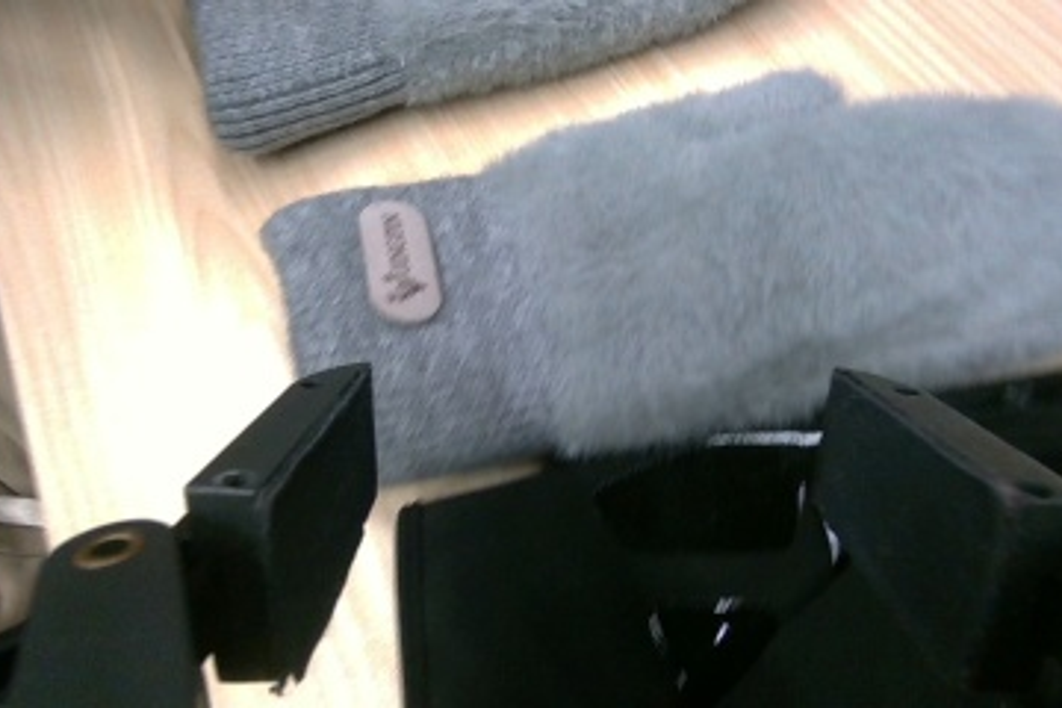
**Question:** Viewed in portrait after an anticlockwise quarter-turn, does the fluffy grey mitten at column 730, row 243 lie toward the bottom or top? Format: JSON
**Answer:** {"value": "top"}

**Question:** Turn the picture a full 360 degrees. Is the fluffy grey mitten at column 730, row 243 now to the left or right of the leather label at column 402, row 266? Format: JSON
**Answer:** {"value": "right"}

